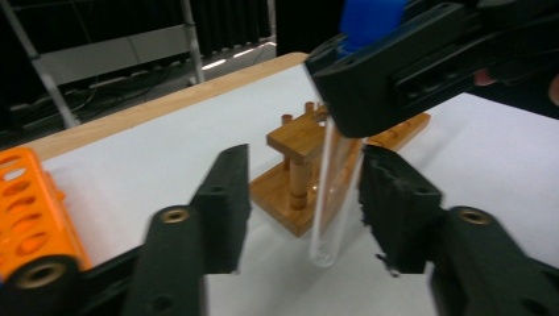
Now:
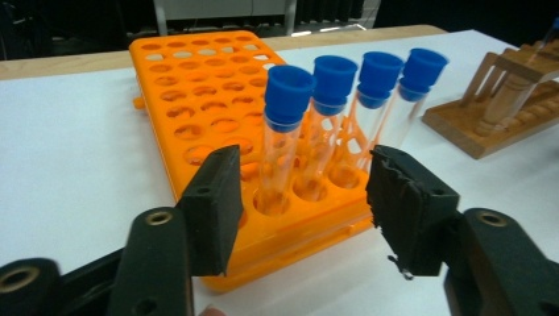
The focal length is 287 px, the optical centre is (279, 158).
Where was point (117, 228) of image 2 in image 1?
out of view
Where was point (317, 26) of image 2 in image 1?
[230, 53]
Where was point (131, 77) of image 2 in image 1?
out of view
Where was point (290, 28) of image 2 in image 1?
[198, 64]
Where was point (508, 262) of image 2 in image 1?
on the gripper
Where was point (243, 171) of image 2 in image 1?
out of view
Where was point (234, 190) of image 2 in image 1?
on the gripper
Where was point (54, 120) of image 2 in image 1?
out of view
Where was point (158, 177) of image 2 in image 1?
out of view
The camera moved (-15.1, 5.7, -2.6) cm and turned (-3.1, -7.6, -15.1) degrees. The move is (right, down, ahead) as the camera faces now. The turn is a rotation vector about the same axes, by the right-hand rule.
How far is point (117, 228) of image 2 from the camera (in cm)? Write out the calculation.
Match in image 1: out of view, so can't triangulate
Depth by eye ≈ 17.7 cm
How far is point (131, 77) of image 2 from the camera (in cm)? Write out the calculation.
Match in image 1: out of view, so can't triangulate
Depth by eye ≈ 31.1 cm
